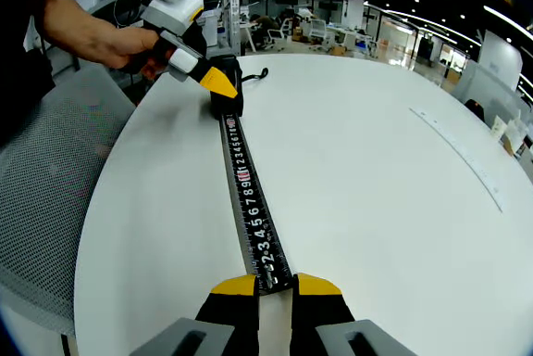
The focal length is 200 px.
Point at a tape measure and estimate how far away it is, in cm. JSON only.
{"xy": [262, 251], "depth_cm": 12.2}
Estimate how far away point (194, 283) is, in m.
0.115
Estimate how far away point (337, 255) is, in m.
0.135
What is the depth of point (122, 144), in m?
0.220
